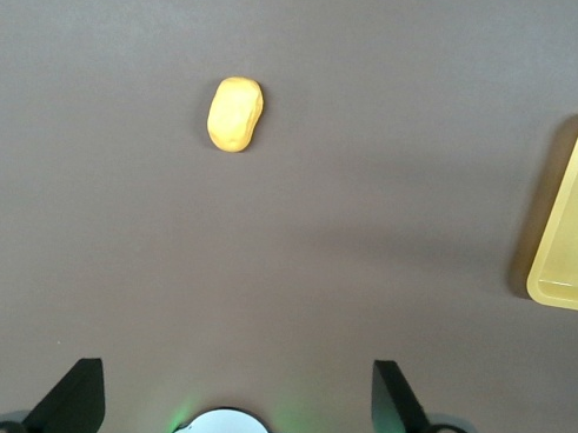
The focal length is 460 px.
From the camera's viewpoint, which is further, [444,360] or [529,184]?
[444,360]

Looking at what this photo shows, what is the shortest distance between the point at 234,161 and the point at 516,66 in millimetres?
375

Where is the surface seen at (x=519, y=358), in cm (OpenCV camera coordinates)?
(34.4, 21.2, 69.4)

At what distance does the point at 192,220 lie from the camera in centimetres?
64.2

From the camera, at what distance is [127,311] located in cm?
68.6

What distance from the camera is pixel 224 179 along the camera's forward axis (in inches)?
24.57

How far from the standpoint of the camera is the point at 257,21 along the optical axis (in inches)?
22.28

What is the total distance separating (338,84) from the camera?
1.922 ft

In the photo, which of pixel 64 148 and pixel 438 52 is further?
pixel 64 148

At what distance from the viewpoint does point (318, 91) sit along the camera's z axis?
1.933 feet

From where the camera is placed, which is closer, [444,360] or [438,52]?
[438,52]

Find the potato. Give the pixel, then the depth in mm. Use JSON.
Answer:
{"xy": [237, 114], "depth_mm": 553}

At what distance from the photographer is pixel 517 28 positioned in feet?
1.85

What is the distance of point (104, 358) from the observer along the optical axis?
71.1cm

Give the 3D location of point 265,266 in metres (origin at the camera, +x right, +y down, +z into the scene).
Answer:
(-0.035, 0.072, 0.660)

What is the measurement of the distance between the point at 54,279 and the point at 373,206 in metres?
0.48

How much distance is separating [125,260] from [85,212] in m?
0.09

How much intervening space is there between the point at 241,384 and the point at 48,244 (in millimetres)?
365
